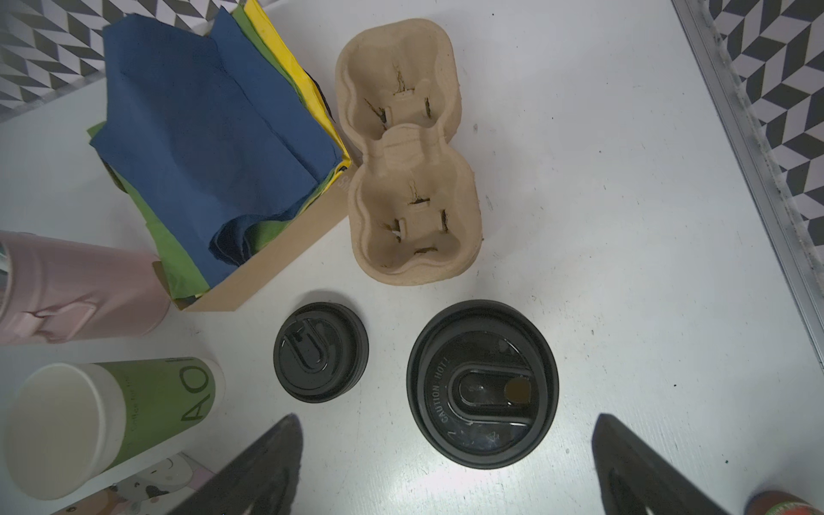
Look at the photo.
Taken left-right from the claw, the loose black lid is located 0.101 meters to the left.
